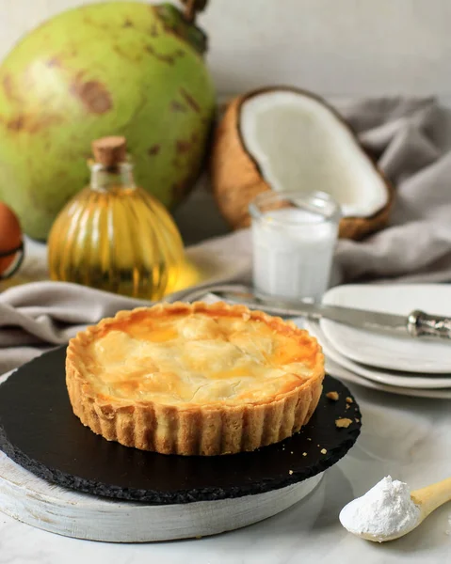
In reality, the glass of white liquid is 5.8 cm wide.
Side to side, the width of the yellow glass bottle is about 8.7 cm.
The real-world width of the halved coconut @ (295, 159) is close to 12.0 cm.
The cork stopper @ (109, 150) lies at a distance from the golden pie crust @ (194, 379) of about 23.5 cm.
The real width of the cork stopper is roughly 2.2 cm.
